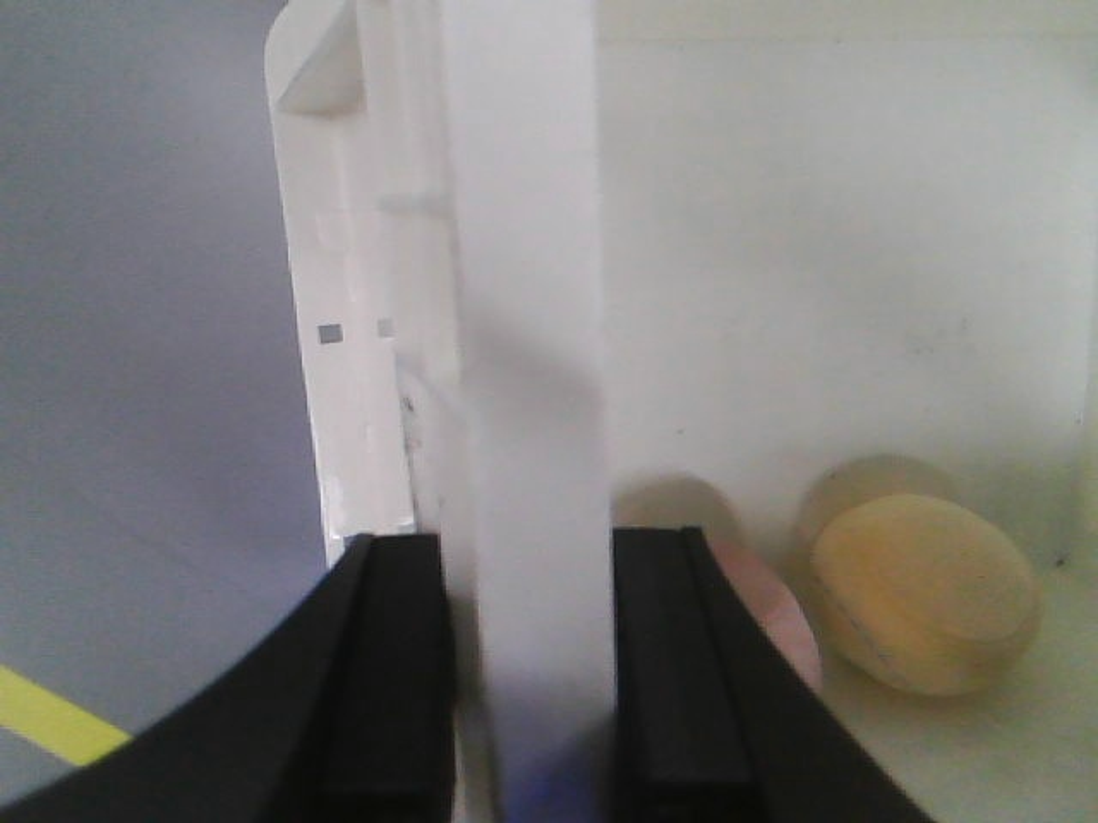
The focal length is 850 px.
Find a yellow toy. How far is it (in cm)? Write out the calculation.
Location: (925, 592)
Edge pixels: (853, 662), (986, 521)
Apparent size = sqrt((986 - 853)**2 + (662 - 521)**2) = 194 px
True size ~ 7.7 cm
Depth = focal length * true size / apparent size = 850 * 7.7 / 194 = 33.7 cm
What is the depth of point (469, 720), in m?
0.090
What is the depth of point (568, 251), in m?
0.077
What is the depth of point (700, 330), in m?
0.349
